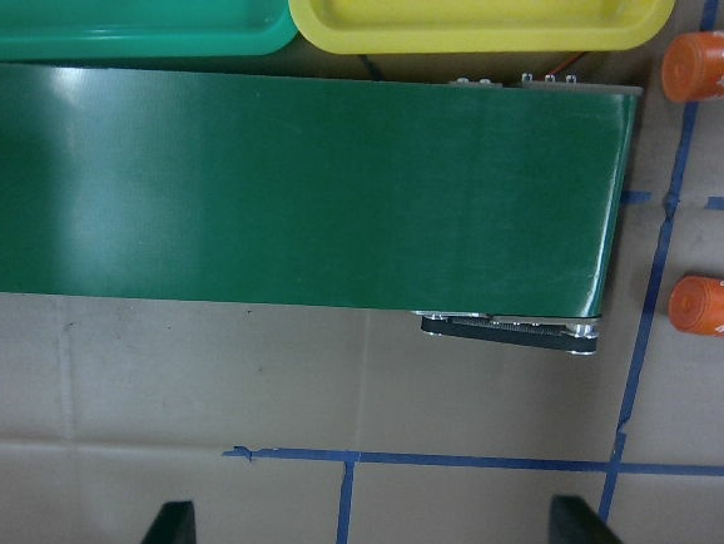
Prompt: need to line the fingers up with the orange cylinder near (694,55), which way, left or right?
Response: Right.

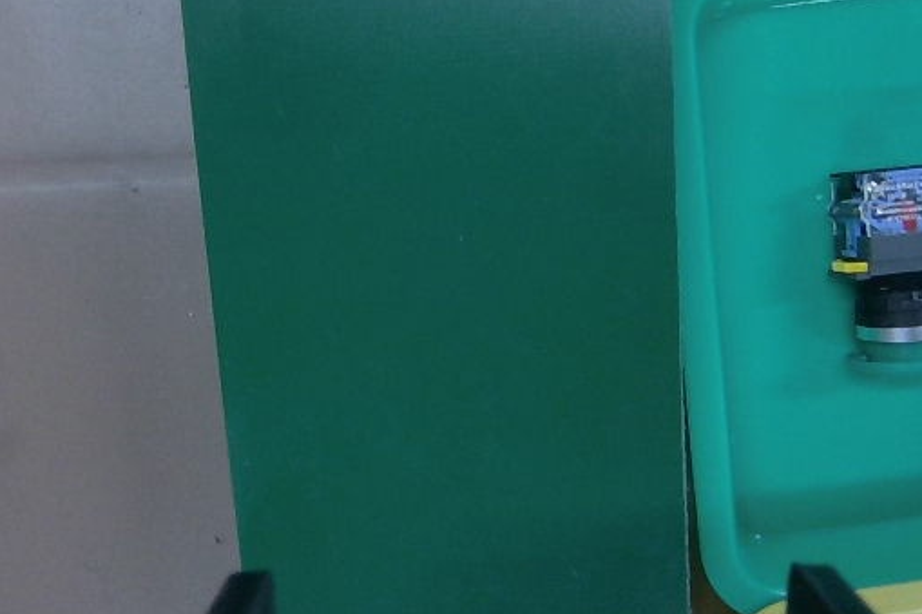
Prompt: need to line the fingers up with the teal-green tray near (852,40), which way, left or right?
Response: Right.

